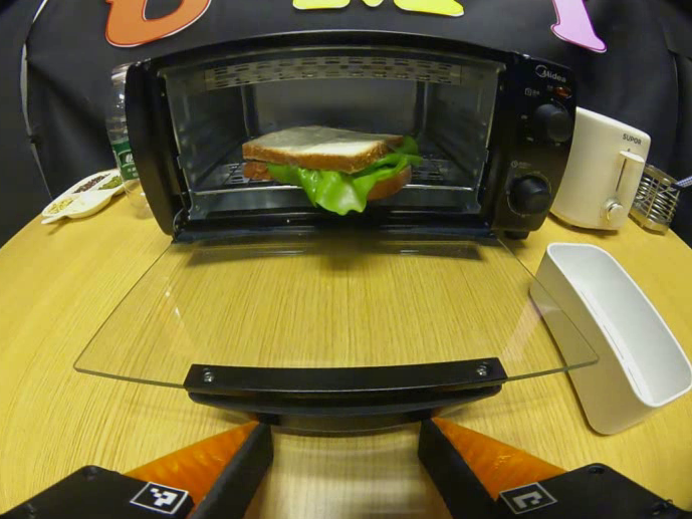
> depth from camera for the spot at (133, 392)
About 0.148m
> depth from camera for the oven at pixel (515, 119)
About 0.186m
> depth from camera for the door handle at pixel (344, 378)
About 0.116m
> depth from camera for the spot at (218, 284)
About 0.231m
